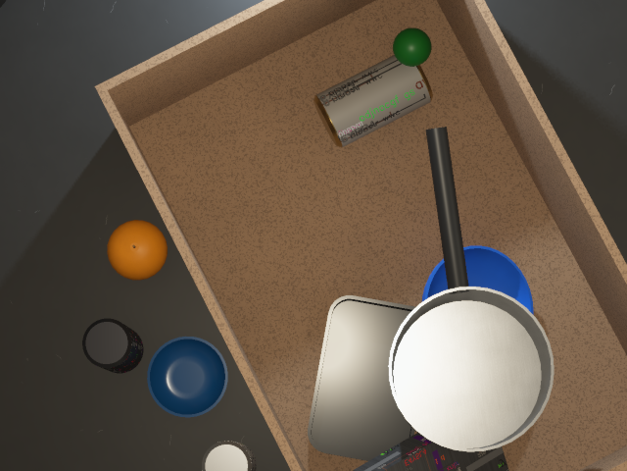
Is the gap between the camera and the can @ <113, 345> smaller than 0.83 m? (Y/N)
N
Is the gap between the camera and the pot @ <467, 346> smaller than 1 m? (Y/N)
N
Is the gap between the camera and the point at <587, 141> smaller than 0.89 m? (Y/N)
N
